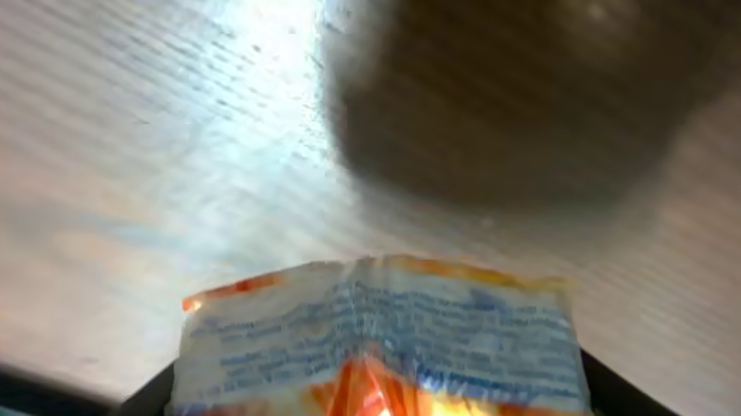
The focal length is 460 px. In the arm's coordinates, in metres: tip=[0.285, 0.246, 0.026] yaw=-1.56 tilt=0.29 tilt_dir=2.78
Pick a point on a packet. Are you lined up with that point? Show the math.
Packet: pixel (395, 351)
Where the gripper would land: (382, 230)
Error right in the image ~ 0.006 m
Error up in the image ~ 0.029 m (measured in the arm's xy plane; from this camera angle, the point appears below the landing spot)
Image right, in the arm's axes = (cos(yaw), sin(yaw)) = (cos(-1.56), sin(-1.56)) = (0.011, -1.000)
Image up, in the arm's axes = (-sin(yaw), cos(yaw)) = (1.000, 0.011)
Move = error right * image right + error up * image up = 0.006 * (0.011, -1.000) + 0.029 * (1.000, 0.011) = (0.029, -0.006) m
Target = tip + move = (0.285, 0.246) + (0.029, -0.006) = (0.314, 0.240) m
Length of the move = sqrt(0.029**2 + (-0.006)**2) = 0.030 m
Lined up (within 0.02 m)? 0.030 >= 0.02, so no
